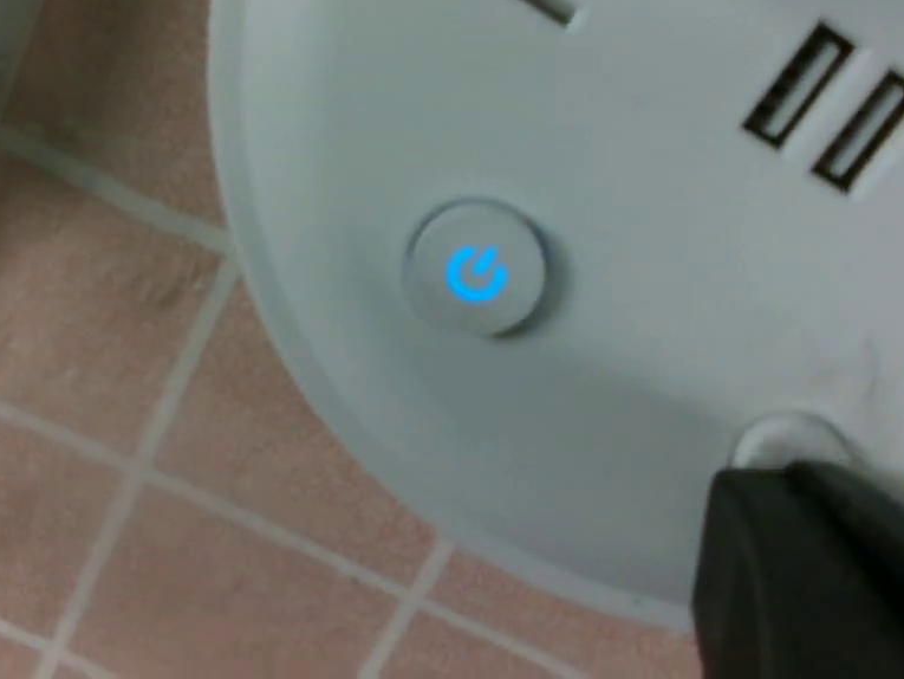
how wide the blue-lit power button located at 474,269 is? Somewhere near 1.5 cm.
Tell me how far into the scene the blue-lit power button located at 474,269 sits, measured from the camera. It's 11.7 cm away.
